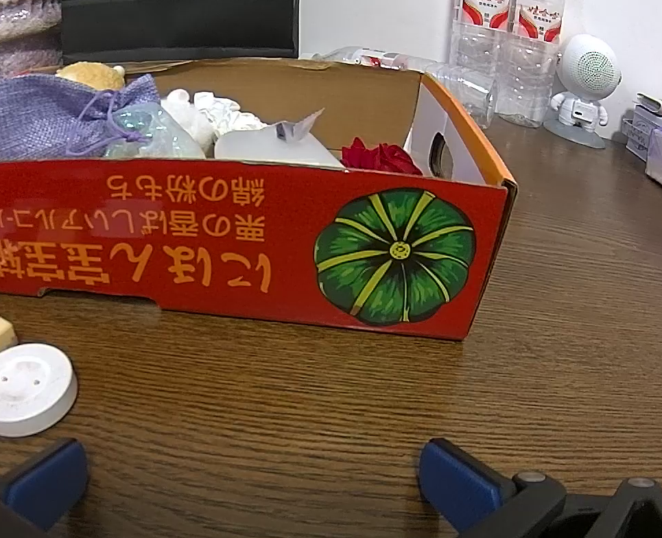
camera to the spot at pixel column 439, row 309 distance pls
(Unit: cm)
~19.8 cm
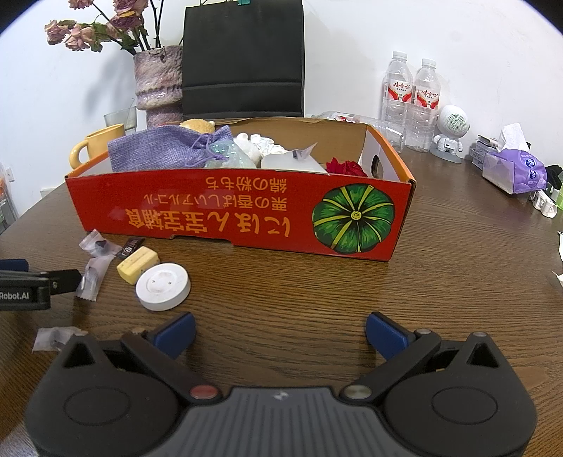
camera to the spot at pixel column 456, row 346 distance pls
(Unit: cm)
~7.2 cm
